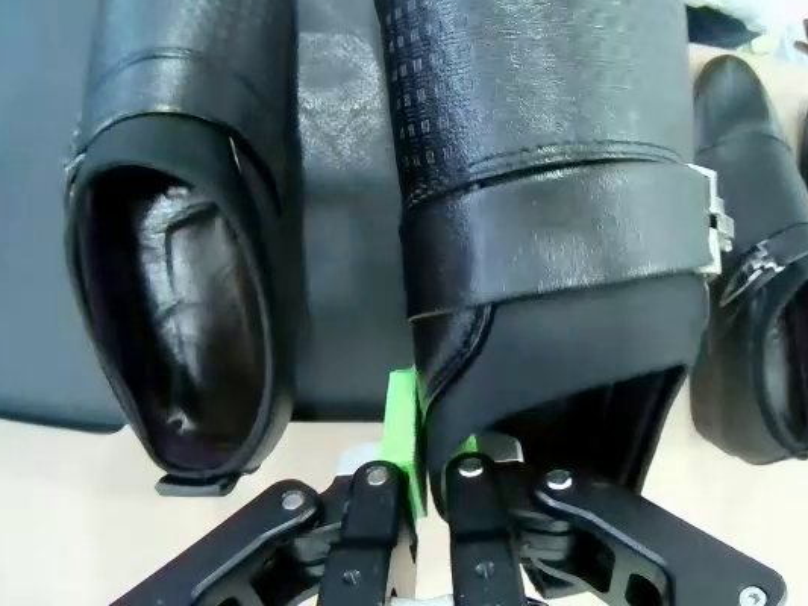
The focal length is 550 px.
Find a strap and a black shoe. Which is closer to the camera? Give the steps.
Strap: pixel (591, 226), depth ≈ 8.6 cm
Black shoe: pixel (766, 371), depth ≈ 26.3 cm
Depths: 8.6 < 26.3
Answer: strap
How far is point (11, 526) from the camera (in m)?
0.276
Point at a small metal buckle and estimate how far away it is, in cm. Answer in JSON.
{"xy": [716, 238], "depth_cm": 9.5}
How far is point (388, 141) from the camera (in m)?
0.232
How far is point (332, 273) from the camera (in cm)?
23.8
